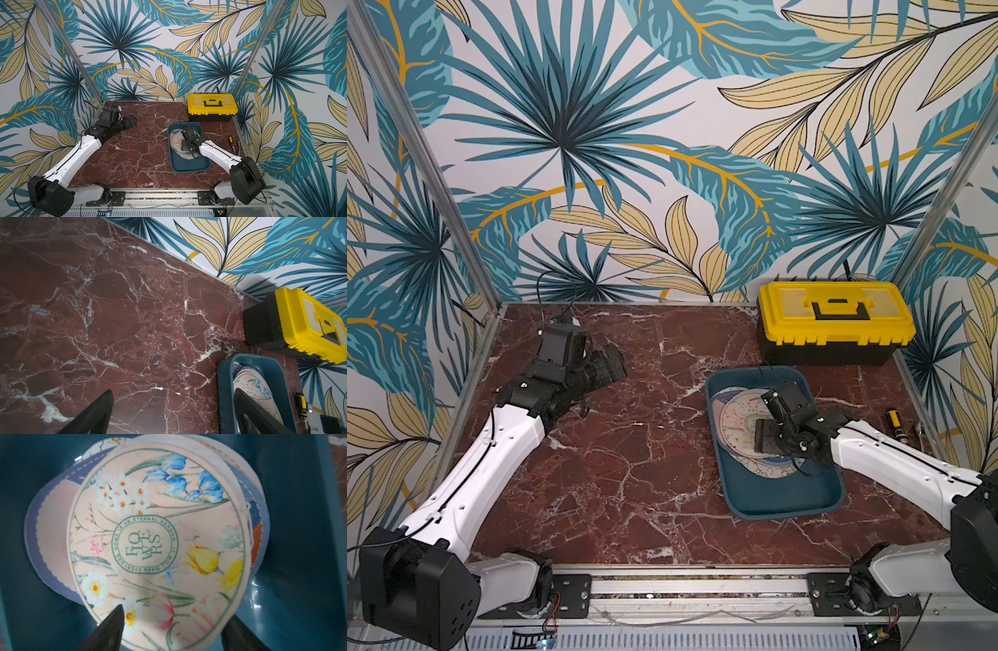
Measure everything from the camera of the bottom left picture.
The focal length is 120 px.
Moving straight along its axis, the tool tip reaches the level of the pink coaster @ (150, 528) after 4 centimeters.
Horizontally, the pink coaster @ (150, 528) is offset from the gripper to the left.
